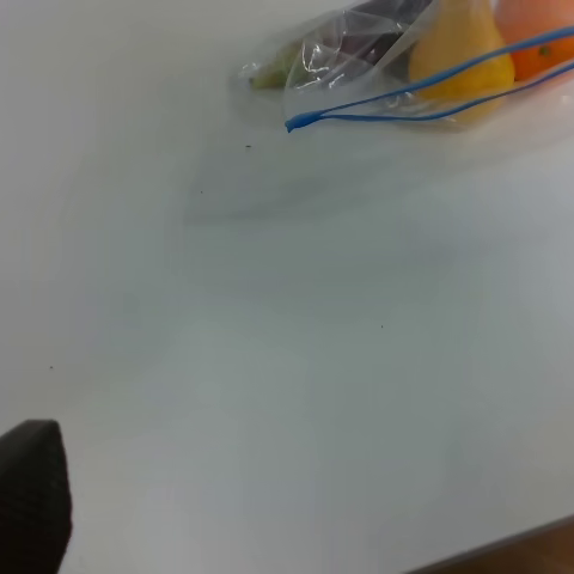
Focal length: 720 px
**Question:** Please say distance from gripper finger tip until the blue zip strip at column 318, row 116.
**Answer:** 41 cm

